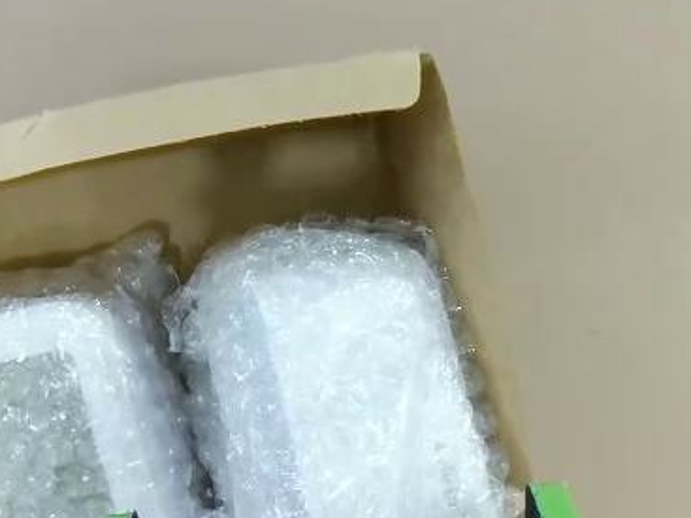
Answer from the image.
The camera is separated from the spot at (586, 309) by 0.239 m.
Between the spot at (360, 424) and the spot at (46, 34), the greater distance from the camera belongs to the spot at (46, 34).
From the viewpoint of this photo, the spot at (499, 226) is 0.236 m away.
The straight-line distance between the spot at (605, 373) and the spot at (127, 336) is 0.170 m.
As far as I can tell, the spot at (605, 373) is 0.241 m from the camera.
Along the camera's viewing axis, the spot at (644, 221) is 0.240 m out.
In this image, the depth of the spot at (127, 336) is roughly 0.176 m.
